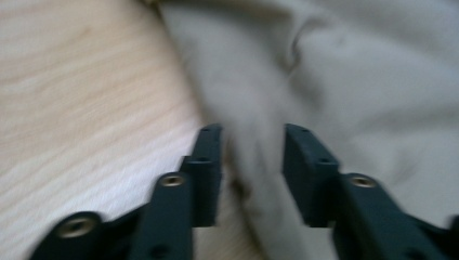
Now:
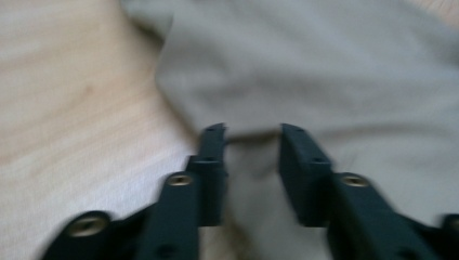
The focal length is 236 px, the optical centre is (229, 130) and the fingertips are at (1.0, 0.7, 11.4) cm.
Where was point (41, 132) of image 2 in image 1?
[44, 61]
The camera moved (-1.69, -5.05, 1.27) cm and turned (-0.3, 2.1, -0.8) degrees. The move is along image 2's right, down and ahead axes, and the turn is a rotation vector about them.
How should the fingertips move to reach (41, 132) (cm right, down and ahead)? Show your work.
In image 1: (44, 61)
Lens distortion: small
Corrected for the turn = (44, 61) rotated by (0.3, -2.1, 0.8) degrees = (30, 55)
Disparity in y = 55 - 132 = -77 px
Pixels from centre = 55 - 130 = -75 px
Depth = (focal length * move down - pixels from centre * move ahead) / disparity = (236 * (-5.05) - (-75) * 1.27) / (-77) = (-1191.8 - (-95.25)) / (-77) = -1096.55 / (-77) = 14.2 cm
Right of the camera: about -11.5 cm
Down from the camera: about 0.1 cm
From the fingertips = (right, down, depth) - fingertips = (-11.5, 0.1, 14.2) - (1.0, 0.7, 11.4) = (-12.5, -0.6, 2.8) cm
Is that point where the fingertips would close? no
